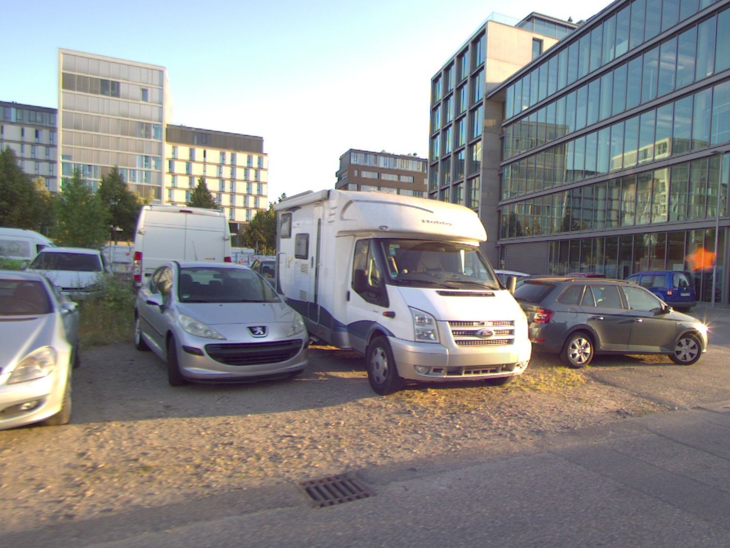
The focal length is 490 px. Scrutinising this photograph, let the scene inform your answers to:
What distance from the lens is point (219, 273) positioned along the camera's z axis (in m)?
7.36

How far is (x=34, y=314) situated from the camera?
527 cm

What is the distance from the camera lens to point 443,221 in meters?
6.80

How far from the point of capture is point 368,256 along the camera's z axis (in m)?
7.02

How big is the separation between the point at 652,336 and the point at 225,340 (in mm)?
7257

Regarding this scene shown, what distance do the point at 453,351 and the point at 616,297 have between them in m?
4.44

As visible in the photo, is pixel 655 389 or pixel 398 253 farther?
pixel 398 253

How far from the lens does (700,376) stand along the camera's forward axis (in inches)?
288

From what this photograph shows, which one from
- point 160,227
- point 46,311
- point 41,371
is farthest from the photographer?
point 160,227

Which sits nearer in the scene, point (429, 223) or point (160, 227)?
point (429, 223)

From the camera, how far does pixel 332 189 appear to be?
7.40 m

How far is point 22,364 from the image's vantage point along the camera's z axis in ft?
14.8

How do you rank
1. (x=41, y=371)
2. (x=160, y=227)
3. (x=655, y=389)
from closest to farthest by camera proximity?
(x=41, y=371) < (x=655, y=389) < (x=160, y=227)

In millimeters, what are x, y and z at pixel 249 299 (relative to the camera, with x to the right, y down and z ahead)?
(-1491, 323, 6631)

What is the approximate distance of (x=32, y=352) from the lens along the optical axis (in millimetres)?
4604

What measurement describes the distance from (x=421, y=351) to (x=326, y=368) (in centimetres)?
213

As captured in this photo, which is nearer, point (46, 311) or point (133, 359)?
point (46, 311)

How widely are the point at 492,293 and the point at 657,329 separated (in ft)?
14.2

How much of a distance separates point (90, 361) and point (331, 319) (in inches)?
135

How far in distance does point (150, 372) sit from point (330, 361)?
2485mm

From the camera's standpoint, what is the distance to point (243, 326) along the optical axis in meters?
6.15

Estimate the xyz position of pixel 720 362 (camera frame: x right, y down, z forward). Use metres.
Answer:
(6.69, 1.59, 8.66)

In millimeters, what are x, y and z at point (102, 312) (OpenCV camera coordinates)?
(-5078, 723, 10193)
